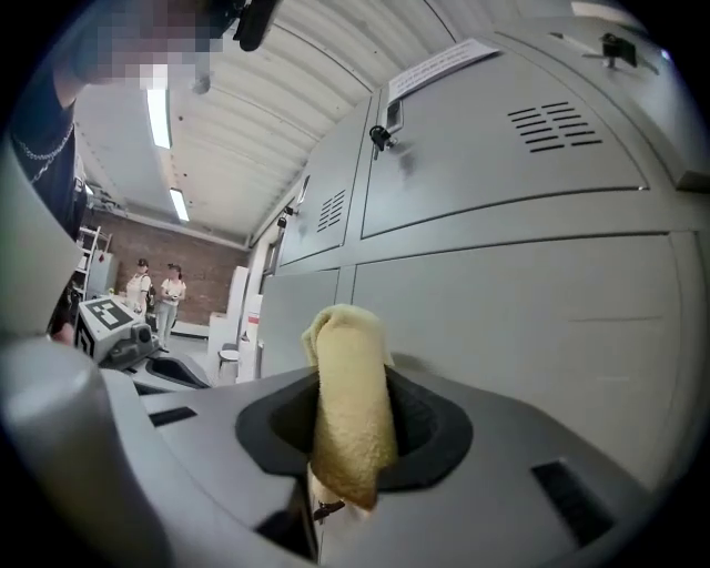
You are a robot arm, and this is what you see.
- Which lies at the greater depth: the surface at <348, 138> or the surface at <469, 164>?
= surface at <348, 138>
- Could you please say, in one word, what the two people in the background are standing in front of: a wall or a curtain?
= Wall
- The cloth at <350, 398> closer than 4 centimetres to the lens?
= No
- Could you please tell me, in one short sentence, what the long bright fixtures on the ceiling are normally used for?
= They are normally used to light up a room.
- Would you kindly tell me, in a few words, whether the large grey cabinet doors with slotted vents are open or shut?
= They are shut.
- Is it more than 200 centimetres from the camera to the surface at <239, 260>?
= Yes
